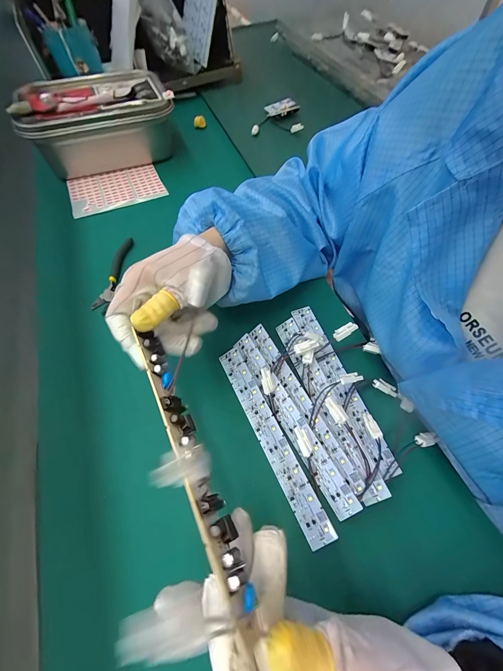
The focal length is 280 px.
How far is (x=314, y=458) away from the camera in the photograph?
0.254 meters

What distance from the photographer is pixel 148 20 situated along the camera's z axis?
554mm

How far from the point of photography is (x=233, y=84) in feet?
2.148

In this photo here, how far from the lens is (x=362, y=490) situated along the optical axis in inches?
9.30

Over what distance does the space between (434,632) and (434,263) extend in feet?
0.819

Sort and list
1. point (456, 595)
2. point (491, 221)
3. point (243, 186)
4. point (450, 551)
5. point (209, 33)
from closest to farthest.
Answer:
point (491, 221) < point (456, 595) < point (450, 551) < point (243, 186) < point (209, 33)

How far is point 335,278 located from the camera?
1.238 feet

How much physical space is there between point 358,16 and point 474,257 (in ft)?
2.621

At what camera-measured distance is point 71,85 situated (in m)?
0.493

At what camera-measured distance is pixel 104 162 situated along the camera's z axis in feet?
1.612

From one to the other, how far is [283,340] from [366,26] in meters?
0.804

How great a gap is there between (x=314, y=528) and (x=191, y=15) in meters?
0.981

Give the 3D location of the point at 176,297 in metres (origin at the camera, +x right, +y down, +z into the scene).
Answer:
(-0.059, -0.030, 0.221)

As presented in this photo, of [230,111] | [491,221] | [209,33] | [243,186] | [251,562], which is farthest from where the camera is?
[230,111]

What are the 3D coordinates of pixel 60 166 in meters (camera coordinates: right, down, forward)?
(-0.323, -0.286, 0.476)

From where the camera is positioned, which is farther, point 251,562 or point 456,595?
point 456,595

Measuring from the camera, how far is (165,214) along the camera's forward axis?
23.61 inches

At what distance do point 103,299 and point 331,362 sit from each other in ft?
0.966

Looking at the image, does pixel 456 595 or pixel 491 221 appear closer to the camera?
pixel 491 221

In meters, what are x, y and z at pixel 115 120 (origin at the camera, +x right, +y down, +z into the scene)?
(-0.213, -0.336, 0.439)

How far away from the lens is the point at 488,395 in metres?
0.173

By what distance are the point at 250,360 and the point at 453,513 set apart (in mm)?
234

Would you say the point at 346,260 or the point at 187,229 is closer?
the point at 187,229
